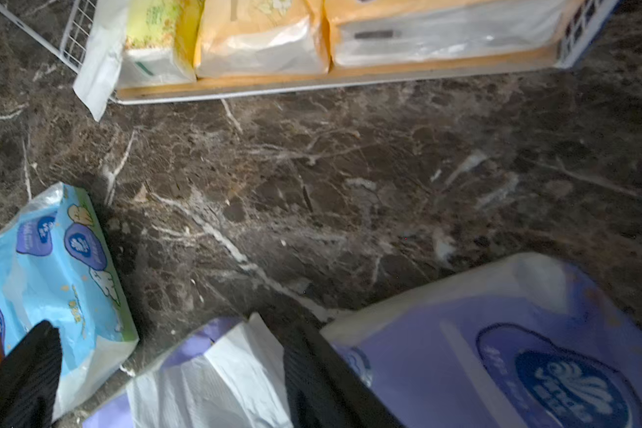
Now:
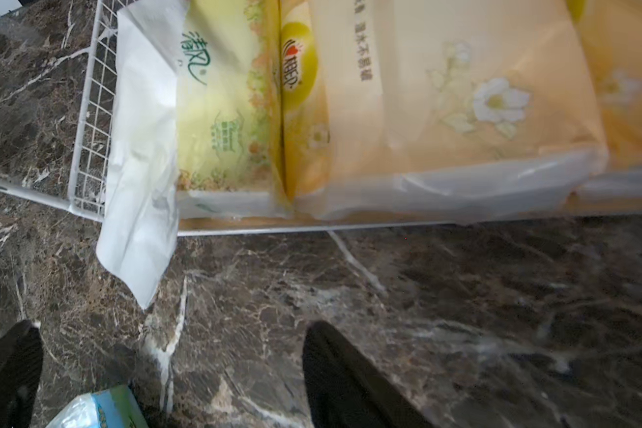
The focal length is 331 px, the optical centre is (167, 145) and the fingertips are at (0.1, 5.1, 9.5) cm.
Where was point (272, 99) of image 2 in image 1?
out of view
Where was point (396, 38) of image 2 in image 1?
out of view
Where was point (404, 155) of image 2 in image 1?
[236, 25]
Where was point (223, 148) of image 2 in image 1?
[151, 22]
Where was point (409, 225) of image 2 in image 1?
[263, 93]
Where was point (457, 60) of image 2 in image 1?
out of view
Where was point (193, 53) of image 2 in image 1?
out of view
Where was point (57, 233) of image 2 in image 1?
[56, 107]
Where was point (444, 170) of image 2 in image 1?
[253, 34]
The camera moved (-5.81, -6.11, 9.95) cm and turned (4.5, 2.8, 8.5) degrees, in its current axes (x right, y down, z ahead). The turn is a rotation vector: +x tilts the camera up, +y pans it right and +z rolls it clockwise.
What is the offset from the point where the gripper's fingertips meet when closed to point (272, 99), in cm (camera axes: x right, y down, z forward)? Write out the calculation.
In image 1: out of view, so can't triangulate
Estimated depth ~ 14.5 cm
Right of the camera = (x - centre x) * depth / focal length = (272 - 167) * 14.5 / 331 = 4.6 cm
Down from the camera = (y - centre y) * depth / focal length = (99 - 145) * 14.5 / 331 = -2.0 cm
From the fingertips = (right, down, depth) - fingertips = (4.6, -2.0, 14.5) - (0.1, 5.1, 9.5) = (4.5, -7.1, 5.0) cm
Between the fingers? no
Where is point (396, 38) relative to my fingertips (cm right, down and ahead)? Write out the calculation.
In image 1: out of view, so can't triangulate
Estimated depth ~ 11.7 cm
Right of the camera ~ 8.2 cm
Down from the camera ~ -3.5 cm
From the fingertips = (right, down, depth) - fingertips = (8.2, -3.5, 11.7) - (0.1, 5.1, 9.5) = (8.1, -8.6, 2.2) cm
Between the fingers? no
